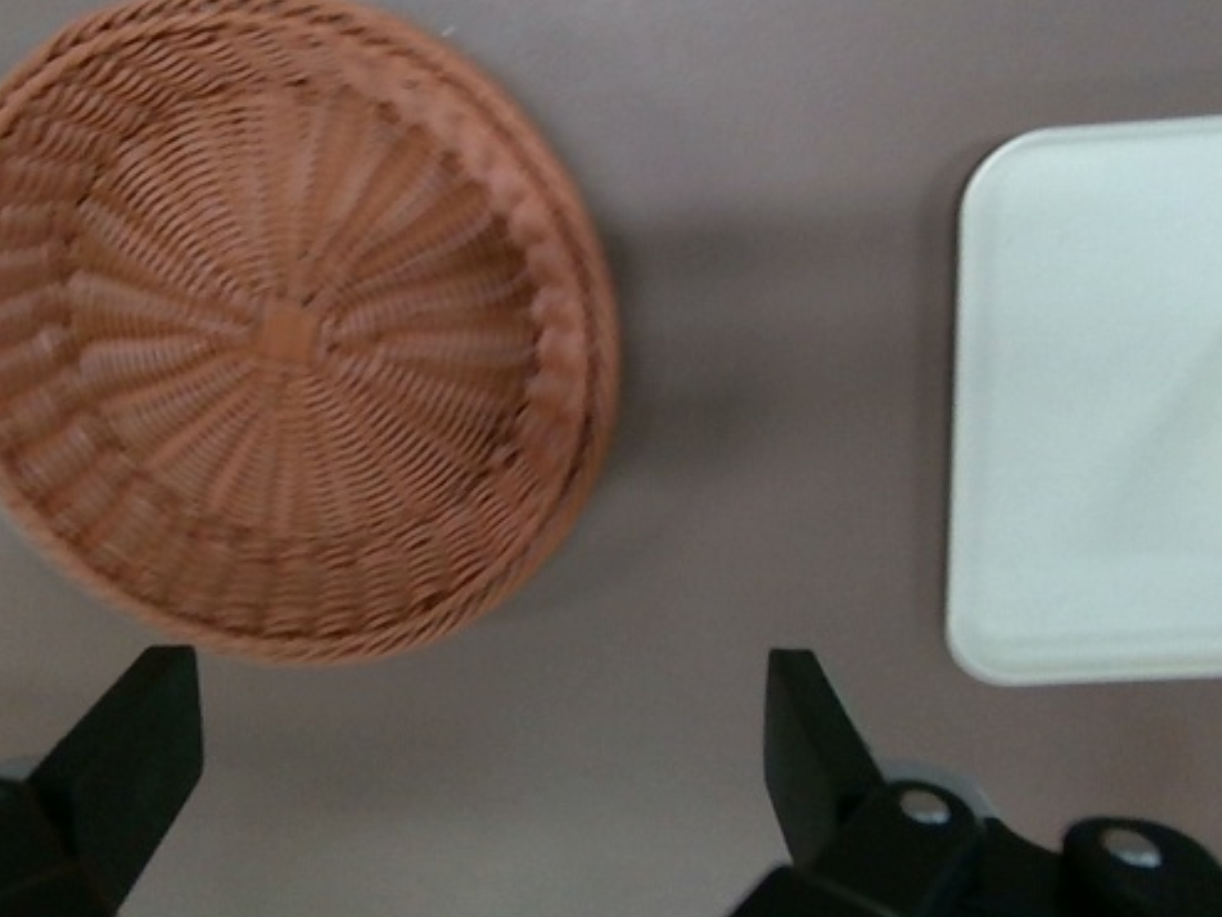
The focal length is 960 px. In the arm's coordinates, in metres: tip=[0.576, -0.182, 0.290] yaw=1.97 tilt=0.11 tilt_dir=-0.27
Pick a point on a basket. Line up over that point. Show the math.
Basket: at (273, 330)
Spot straight below the gripper: (568, 334)
Offset right in the picture ≈ -0.137 m
Offset up in the picture ≈ -0.007 m
Picture right, in the arm's axes = (cos(yaw), sin(yaw)) = (cos(1.97), sin(1.97)) = (-0.389, 0.921)
Picture up, in the arm's axes = (-sin(yaw), cos(yaw)) = (-0.921, -0.389)
Move = offset right * picture right + offset up * picture up = -0.137 * (-0.389, 0.921) + (-0.007) * (-0.921, -0.389) = (0.060, -0.123) m
New position = tip + move = (0.576, -0.182) + (0.060, -0.123) = (0.636, -0.305) m
Length of the move = sqrt(0.060^2 + (-0.123)^2) = 0.137 m
Lined up before the move (within 0.02 m)? 0.137 >= 0.02, so no
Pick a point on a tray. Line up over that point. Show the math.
Tray: at (1101, 415)
Spot straight below the gripper: (568, 334)
Offset right in the picture ≈ 0.243 m
Offset up in the picture ≈ -0.048 m
Picture right, in the arm's axes = (cos(yaw), sin(yaw)) = (cos(1.97), sin(1.97)) = (-0.389, 0.921)
Picture up, in the arm's axes = (-sin(yaw), cos(yaw)) = (-0.921, -0.389)
Move = offset right * picture right + offset up * picture up = 0.243 * (-0.389, 0.921) + (-0.048) * (-0.921, -0.389) = (-0.050, 0.242) m
New position = tip + move = (0.576, -0.182) + (-0.050, 0.242) = (0.526, 0.060) m
Length of the move = sqrt((-0.050)^2 + 0.242^2) = 0.247 m
Lined up before the move (within 0.02 m)? 0.247 >= 0.02, so no
